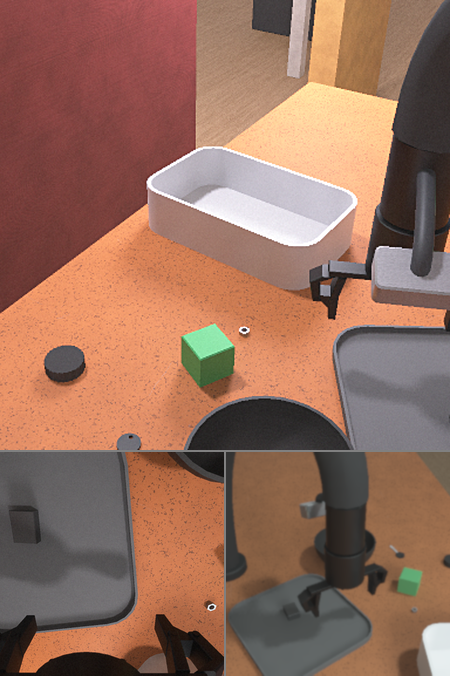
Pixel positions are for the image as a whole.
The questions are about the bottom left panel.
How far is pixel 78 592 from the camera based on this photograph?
0.652 ft

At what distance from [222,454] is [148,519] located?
7.8 centimetres

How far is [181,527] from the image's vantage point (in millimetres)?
179

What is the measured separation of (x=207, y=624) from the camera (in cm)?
22.8

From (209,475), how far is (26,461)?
0.487ft

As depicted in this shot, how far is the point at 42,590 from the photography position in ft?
0.642

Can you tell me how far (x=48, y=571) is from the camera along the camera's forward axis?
18.7 centimetres

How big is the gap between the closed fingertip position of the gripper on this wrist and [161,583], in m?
0.098

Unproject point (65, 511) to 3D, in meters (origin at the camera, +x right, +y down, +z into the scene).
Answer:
(-0.047, -0.053, 0.164)

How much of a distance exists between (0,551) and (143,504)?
160 mm

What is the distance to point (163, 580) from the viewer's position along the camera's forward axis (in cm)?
20.1

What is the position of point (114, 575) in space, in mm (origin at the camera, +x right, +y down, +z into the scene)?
(3, 13, 192)

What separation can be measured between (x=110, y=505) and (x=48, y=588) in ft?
0.390

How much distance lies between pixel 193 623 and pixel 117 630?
0.100 m

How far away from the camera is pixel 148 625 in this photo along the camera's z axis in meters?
0.225

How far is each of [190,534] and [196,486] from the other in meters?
0.047

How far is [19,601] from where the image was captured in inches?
7.89

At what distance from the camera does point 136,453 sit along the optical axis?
15.2 centimetres

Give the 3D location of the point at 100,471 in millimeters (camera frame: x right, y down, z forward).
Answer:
(-11, -85, 153)
